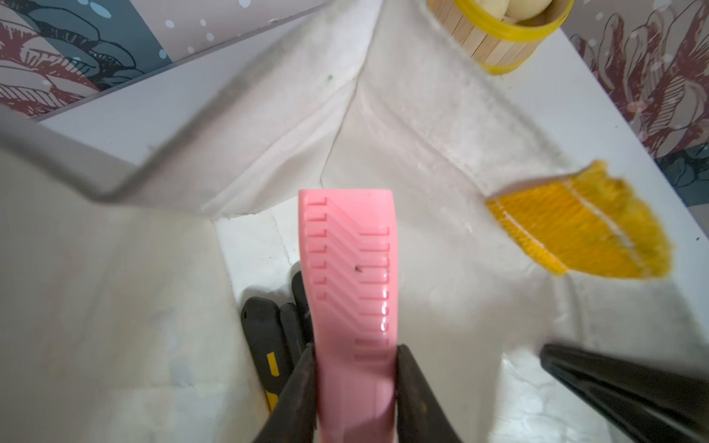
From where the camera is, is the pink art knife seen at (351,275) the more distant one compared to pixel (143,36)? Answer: No.
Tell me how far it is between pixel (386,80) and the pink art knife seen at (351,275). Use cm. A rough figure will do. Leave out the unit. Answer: 6
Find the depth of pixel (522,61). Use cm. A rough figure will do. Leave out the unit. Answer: 34
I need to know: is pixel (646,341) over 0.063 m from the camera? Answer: Yes.
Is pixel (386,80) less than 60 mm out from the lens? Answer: No.
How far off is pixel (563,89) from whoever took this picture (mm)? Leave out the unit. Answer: 357
